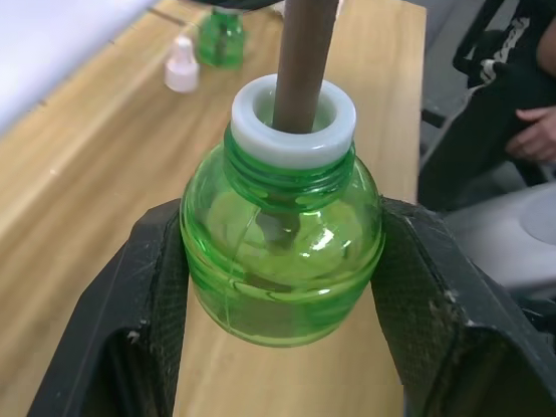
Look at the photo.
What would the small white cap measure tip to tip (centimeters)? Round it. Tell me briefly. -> Best guess, 5 centimeters.
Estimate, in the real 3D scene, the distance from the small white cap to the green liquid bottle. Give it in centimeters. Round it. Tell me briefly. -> 27 centimeters
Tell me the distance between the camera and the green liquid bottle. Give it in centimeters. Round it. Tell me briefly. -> Somewhere near 7 centimeters.
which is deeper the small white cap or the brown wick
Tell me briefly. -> The more distant is the small white cap.
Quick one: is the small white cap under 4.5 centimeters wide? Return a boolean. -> true
